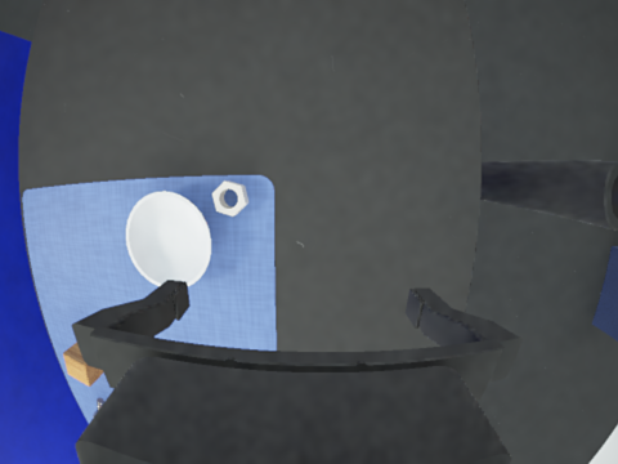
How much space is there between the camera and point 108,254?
0.254 metres

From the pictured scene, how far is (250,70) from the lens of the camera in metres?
0.219

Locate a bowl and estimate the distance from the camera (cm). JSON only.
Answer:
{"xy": [168, 239], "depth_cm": 24.5}

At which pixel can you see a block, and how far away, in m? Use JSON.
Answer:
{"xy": [80, 367], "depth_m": 0.246}

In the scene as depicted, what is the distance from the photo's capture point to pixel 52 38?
7.96 inches

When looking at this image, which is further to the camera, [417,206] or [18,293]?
[18,293]

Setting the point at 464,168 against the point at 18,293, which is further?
the point at 18,293

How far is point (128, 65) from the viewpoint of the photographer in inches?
8.51

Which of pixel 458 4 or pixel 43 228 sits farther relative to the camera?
pixel 43 228

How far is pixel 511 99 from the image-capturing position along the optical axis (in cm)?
98.5

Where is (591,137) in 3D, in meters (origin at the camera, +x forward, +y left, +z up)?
(0.987, -1.595, 0.529)

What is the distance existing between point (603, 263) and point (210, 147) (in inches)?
85.42

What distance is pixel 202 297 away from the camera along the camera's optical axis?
0.260 m

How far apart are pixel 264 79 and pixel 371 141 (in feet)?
0.349

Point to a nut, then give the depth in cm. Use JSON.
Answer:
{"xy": [222, 201], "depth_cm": 23.5}

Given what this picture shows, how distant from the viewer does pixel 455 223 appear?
0.242 meters

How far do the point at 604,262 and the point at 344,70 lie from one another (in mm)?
2092

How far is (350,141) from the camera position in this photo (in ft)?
0.757

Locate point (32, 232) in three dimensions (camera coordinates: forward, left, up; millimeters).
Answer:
(252, 363, -1)

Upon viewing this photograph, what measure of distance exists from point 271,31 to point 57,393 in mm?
994
